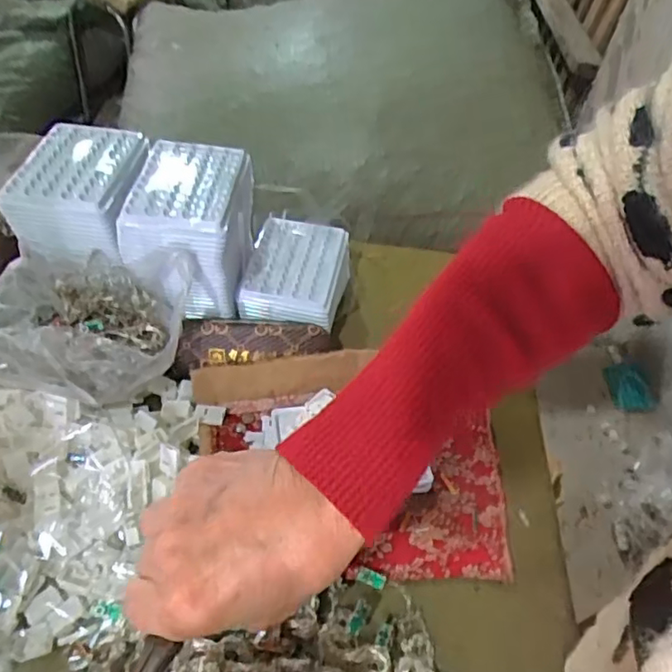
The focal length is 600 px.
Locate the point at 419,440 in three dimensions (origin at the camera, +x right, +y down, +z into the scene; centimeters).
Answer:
(3.7, 4.7, 26.7)

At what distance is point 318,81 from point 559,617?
44.45 inches

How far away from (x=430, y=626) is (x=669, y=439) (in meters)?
1.276

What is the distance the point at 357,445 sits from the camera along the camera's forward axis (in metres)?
0.265

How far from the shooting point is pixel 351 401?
0.923 ft

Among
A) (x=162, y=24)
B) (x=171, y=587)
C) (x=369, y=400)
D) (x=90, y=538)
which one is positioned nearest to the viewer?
(x=171, y=587)

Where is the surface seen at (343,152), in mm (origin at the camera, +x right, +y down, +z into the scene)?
(16, -414, 1351)

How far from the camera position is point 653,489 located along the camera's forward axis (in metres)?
1.353

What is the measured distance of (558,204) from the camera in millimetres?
299

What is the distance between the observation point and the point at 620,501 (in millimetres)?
1366

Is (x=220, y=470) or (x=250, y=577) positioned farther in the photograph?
(x=220, y=470)

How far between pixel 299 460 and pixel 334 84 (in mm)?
1221

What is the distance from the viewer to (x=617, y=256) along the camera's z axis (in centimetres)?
29.0

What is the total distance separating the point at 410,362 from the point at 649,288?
12.6cm

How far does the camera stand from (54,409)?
469 millimetres

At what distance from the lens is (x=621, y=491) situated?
1.381 metres

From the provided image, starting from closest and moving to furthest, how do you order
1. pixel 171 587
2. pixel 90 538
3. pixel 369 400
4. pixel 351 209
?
pixel 171 587, pixel 369 400, pixel 90 538, pixel 351 209

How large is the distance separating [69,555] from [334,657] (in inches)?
8.10

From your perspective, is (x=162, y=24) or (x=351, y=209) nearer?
(x=162, y=24)

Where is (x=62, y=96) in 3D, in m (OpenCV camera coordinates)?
(-0.632, -0.554, 1.383)

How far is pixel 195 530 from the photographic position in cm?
25.7

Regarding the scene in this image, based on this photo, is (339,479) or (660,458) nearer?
(339,479)

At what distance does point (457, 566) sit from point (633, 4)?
1.869 metres
